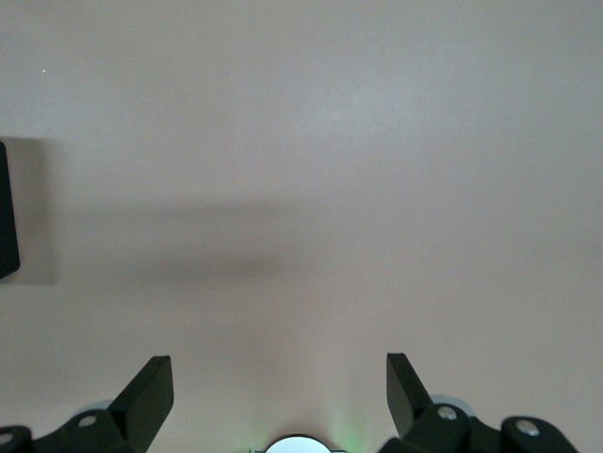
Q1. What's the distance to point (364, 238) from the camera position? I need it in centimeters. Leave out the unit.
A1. 61.5

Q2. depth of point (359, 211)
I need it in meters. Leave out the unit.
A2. 0.606

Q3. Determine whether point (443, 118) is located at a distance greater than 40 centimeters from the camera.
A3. yes

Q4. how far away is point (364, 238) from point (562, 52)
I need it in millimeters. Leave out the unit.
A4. 412

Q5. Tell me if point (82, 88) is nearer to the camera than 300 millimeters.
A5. no

